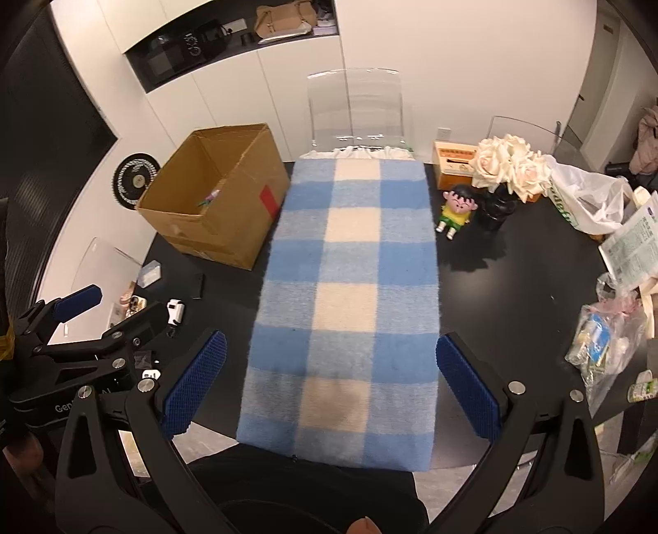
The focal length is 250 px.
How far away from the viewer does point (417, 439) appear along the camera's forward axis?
369 millimetres

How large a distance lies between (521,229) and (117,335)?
77.2 cm

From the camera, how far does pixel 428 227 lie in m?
0.574

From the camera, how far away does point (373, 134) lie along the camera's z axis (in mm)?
1146

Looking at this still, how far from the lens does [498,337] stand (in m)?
0.430

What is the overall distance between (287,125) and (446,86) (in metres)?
0.952

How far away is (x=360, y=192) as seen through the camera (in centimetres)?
65.3

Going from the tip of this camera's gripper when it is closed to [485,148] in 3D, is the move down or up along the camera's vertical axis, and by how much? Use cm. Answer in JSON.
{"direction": "up", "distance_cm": 25.9}

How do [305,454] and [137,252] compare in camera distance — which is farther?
[137,252]

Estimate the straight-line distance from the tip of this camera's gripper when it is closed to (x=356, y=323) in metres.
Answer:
0.382

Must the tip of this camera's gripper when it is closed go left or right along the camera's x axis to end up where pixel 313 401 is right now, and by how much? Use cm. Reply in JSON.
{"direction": "left", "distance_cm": 3.3}

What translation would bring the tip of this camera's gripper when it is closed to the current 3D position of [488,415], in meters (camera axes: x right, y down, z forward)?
(0.055, 0.018, -0.065)

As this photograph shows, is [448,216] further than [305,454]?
Yes

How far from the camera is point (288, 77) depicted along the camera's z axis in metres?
1.068

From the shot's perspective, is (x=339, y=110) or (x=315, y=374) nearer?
(x=315, y=374)

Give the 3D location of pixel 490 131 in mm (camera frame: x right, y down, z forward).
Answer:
(942, -757, 1131)

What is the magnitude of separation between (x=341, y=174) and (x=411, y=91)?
854 mm

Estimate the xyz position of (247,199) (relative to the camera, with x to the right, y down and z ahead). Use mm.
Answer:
(-179, -133, 519)

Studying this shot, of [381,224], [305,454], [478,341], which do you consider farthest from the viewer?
[381,224]

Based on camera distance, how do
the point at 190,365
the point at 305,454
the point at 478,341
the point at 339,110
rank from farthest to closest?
the point at 339,110, the point at 478,341, the point at 305,454, the point at 190,365

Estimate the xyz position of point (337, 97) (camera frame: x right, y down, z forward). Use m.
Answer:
(0.043, -0.877, 1.165)

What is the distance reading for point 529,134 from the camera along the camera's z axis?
1084mm

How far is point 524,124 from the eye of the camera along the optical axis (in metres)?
1.035

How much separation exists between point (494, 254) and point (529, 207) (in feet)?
0.778

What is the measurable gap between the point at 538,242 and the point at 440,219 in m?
0.299

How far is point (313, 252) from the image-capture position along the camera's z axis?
587mm

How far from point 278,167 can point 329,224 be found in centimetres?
20.3
